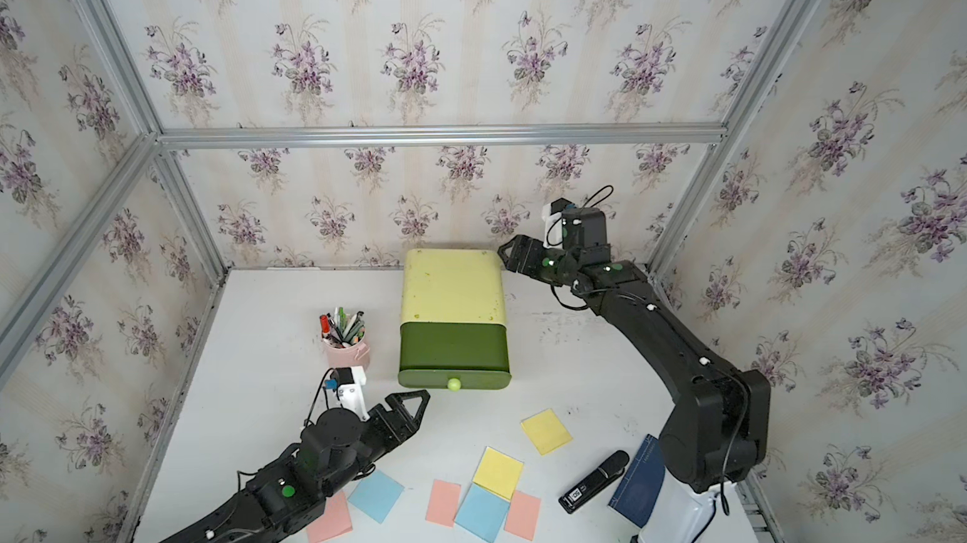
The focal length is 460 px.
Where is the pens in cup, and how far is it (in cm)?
(338, 328), 98.2 cm
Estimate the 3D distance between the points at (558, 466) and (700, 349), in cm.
44.9
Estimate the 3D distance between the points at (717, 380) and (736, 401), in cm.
5.0
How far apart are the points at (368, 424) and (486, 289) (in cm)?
36.8
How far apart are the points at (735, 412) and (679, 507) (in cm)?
13.9
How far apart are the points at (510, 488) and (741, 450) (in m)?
0.44
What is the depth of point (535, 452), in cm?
91.2
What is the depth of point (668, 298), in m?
1.24
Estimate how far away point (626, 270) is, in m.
0.65
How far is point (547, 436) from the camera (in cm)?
93.2
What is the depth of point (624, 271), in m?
0.65
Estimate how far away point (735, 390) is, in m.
0.52
